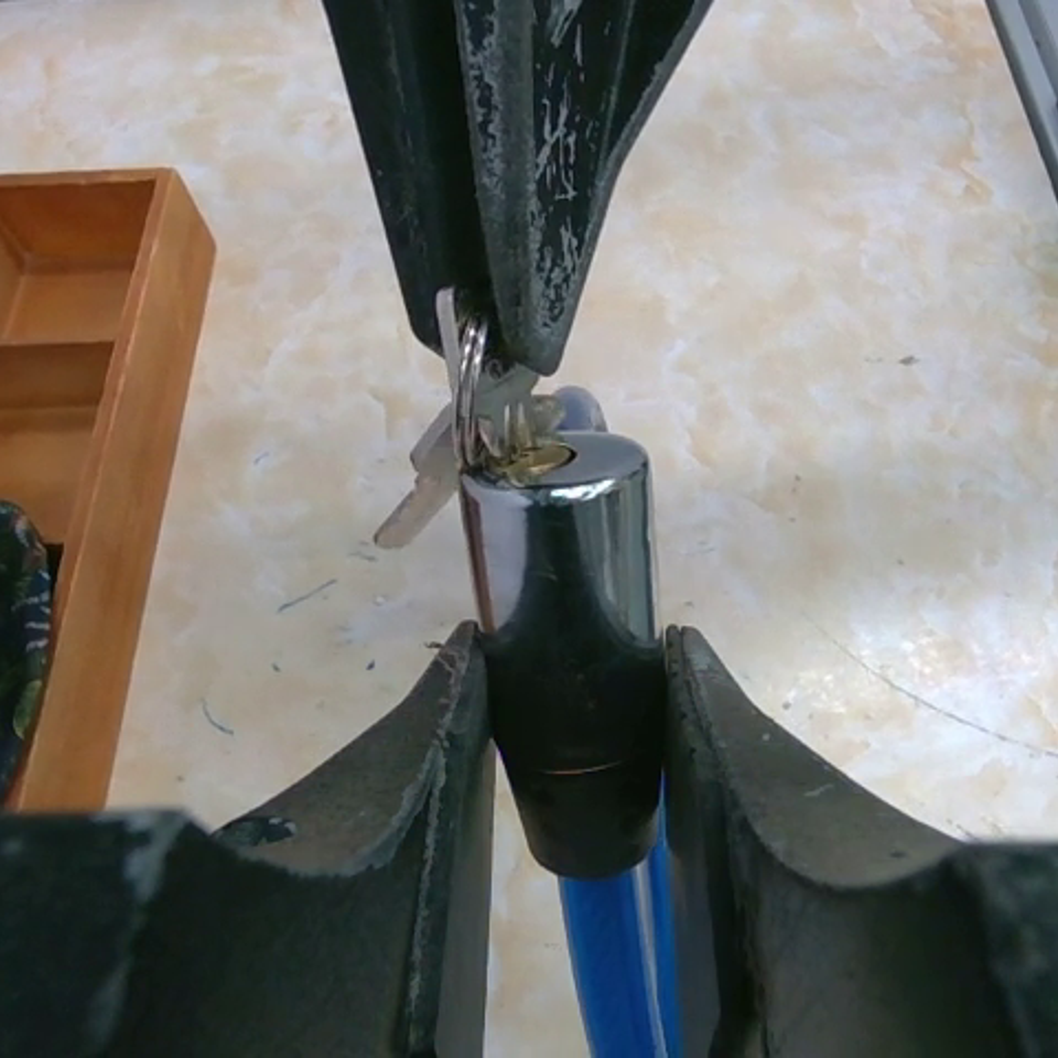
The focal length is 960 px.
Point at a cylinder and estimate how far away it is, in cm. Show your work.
Position in the image: (558, 519)
Edge pixels: (486, 662), (660, 649)
Apparent size = sqrt((660 - 486)^2 + (662 - 649)^2) = 174 px
Physical size ≈ 2.2 cm
Depth = focal length * physical size / apparent size = 960 * 2.2 / 174 = 12.1 cm
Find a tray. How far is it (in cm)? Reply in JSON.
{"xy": [7, 287], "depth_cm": 42.3}
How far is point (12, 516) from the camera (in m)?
0.307
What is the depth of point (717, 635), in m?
0.348
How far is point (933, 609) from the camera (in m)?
0.350
